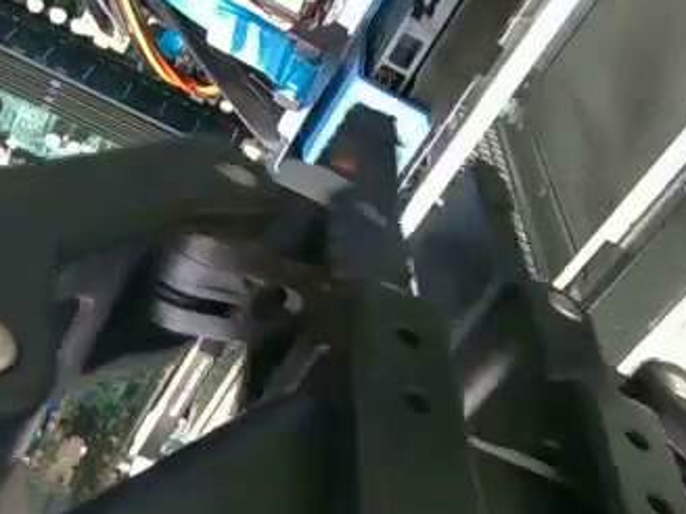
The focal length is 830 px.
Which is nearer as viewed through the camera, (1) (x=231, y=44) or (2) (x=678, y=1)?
(1) (x=231, y=44)

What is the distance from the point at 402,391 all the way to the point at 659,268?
0.136 m

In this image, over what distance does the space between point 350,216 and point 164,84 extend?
23.7 cm

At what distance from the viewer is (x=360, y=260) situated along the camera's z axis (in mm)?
106

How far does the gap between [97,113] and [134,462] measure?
156 mm

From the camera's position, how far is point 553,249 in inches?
10.56

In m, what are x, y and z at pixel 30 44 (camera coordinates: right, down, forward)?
(-0.118, -0.080, 0.313)

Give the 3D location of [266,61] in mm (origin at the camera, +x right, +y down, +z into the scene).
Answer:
(-14, -37, 154)

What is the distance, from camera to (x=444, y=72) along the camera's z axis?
0.638 feet

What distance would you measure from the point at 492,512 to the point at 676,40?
0.690ft

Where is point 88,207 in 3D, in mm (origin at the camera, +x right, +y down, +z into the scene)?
(-28, -5, 91)

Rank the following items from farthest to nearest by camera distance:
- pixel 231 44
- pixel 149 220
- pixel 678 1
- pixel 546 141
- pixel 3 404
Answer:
pixel 546 141, pixel 678 1, pixel 231 44, pixel 149 220, pixel 3 404

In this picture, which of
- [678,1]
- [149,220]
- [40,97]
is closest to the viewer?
[149,220]

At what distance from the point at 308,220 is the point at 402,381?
3.5 centimetres

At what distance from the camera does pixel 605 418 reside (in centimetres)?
9.4

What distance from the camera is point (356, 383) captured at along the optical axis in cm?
8.1

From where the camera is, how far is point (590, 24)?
320 millimetres

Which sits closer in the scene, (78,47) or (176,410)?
(78,47)

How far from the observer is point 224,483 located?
72 mm

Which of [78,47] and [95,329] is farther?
[78,47]

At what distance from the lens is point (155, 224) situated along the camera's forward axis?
9.5cm

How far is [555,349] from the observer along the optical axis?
11.0 cm
